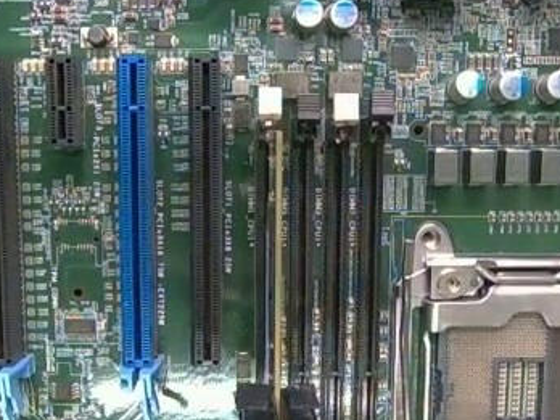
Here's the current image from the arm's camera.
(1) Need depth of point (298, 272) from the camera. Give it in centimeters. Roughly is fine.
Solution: 19
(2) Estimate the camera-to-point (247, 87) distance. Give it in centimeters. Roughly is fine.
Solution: 18
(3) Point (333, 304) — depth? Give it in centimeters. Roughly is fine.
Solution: 19
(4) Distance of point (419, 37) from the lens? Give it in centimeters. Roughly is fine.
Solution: 19
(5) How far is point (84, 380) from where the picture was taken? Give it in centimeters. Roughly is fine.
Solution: 19
